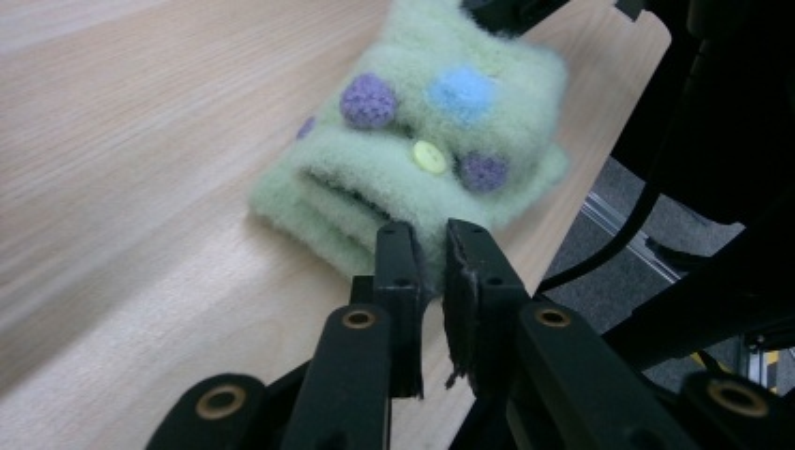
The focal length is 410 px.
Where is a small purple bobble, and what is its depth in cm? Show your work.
Location: (368, 102)
Edge pixels: (348, 84), (387, 122)
Span in pixels = √((387 - 348)² + (122 - 84)²) = 54 px
True span ≈ 1.4 cm
Depth = focal length × true span / span in pixels = 410 × 1.4 / 54 = 10.6 cm
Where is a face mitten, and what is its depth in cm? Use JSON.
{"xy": [422, 149], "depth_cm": 10.2}
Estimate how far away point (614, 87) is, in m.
0.26
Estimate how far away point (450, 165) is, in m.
0.11
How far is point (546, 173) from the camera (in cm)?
13.8
